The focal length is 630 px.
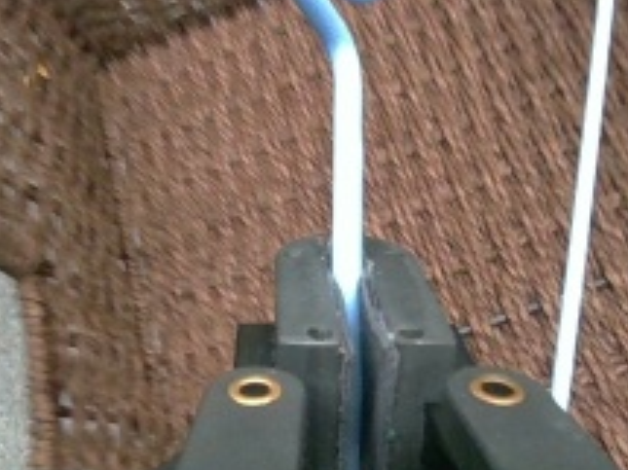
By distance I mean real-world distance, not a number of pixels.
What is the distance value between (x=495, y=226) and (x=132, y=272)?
5.52 inches

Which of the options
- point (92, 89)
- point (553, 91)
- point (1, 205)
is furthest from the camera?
point (92, 89)

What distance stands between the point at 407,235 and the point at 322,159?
48 mm

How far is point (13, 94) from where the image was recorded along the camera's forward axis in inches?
8.15

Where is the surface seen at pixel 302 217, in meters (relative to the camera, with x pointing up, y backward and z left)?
(0.007, -0.246, 0.005)

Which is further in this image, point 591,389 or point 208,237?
point 208,237

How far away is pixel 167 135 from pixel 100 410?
0.129 metres

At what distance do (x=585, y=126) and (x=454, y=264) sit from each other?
0.068m

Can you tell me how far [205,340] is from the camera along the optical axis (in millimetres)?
234

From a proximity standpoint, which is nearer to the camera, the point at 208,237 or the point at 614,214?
the point at 614,214

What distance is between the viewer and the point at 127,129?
0.282 m

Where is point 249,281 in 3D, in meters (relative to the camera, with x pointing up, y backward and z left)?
(-0.018, -0.240, 0.025)

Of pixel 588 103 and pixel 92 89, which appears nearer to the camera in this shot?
pixel 588 103

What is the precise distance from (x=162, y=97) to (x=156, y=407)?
0.455 ft

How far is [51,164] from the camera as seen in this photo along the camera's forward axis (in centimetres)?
21.8

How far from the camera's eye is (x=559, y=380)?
0.658 feet

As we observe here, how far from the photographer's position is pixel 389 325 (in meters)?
0.081

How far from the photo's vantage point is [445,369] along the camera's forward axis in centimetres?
7.8

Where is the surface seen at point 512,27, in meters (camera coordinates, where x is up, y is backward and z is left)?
(0.083, -0.260, -0.079)

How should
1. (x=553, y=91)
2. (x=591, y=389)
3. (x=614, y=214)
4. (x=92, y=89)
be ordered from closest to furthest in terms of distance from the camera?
(x=591, y=389)
(x=614, y=214)
(x=553, y=91)
(x=92, y=89)

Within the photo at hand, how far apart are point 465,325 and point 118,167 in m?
0.160

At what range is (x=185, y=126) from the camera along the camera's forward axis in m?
0.276

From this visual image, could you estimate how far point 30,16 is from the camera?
0.241 metres
